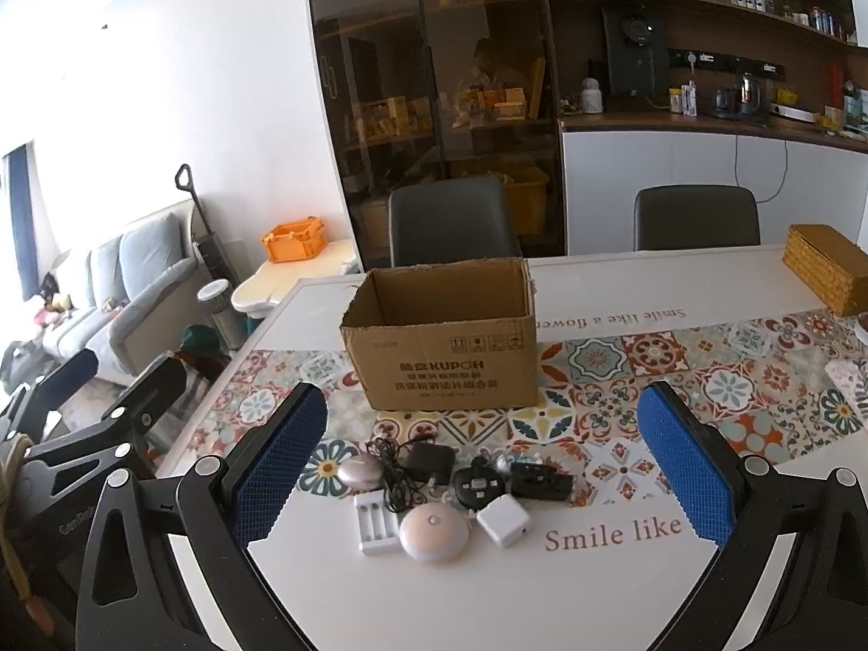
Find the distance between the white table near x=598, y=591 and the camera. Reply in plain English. Estimated at 248 millimeters.
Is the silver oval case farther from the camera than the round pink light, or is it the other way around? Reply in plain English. The silver oval case is further.
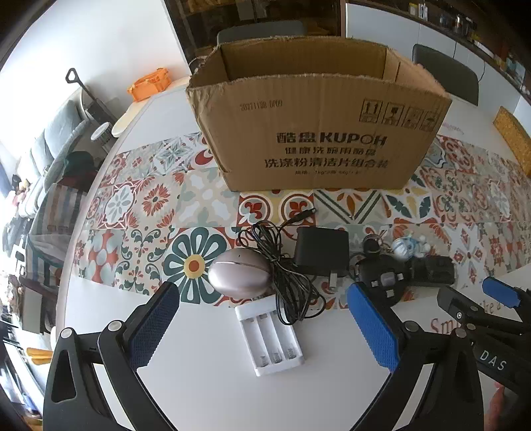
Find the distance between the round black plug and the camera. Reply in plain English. Estimated at 160 millimeters.
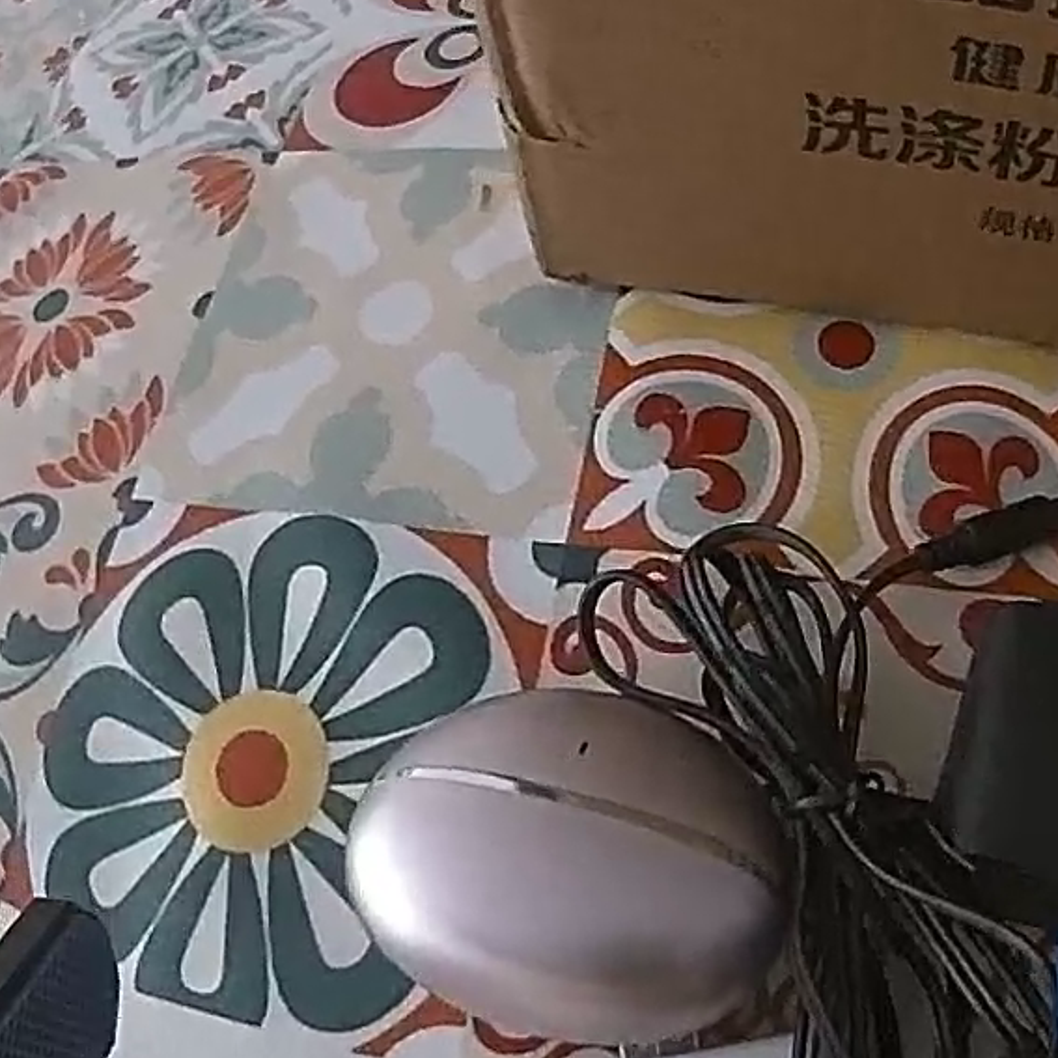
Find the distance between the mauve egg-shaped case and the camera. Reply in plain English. Estimated at 147 millimeters.
